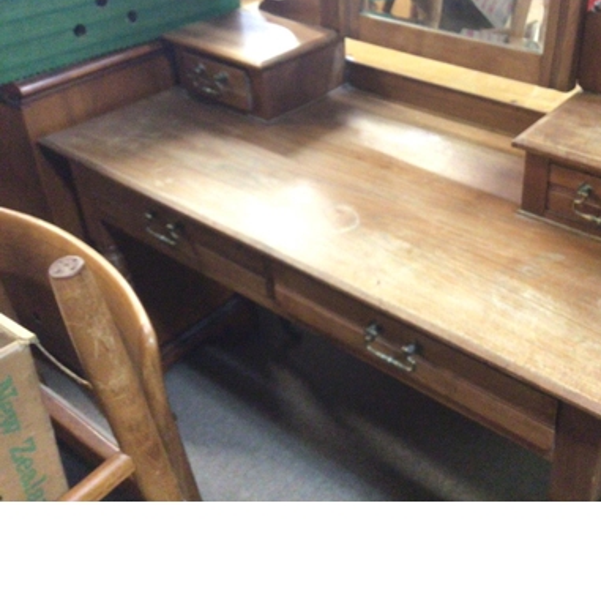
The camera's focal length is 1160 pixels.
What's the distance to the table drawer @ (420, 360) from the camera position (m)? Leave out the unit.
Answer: 1.45
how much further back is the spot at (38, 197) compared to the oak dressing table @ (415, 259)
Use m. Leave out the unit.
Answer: 0.41
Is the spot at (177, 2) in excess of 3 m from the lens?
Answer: No.
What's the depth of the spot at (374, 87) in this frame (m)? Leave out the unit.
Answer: 1.92
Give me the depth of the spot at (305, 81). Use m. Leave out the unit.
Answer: 1.87
